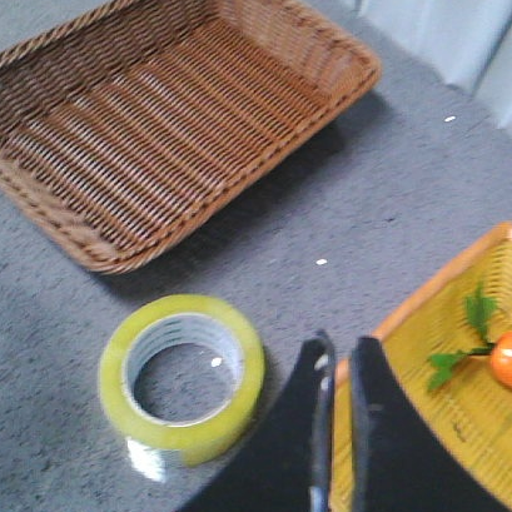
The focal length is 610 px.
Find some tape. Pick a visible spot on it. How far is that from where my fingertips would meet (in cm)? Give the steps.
Where the fingertips would meet: pixel (339, 382), depth ~ 11.7 cm
Tape: pixel (179, 319), depth ~ 45.4 cm
Forward = object depth - fingertip depth = 45.4 - 11.7 = 33.7 cm
Right of the fingertips ~ -11.7 cm
Down from the fingertips ~ 4.5 cm
Total distance = sqrt(forward**2 + right**2 + down**2) = sqrt(33.7**2 + (-11.7)**2 + 4.5**2) = 36.0 cm
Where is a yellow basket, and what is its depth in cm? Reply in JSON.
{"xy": [508, 436], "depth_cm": 47.4}
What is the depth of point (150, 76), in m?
0.62
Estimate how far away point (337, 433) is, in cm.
9.4
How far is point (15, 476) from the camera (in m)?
0.41
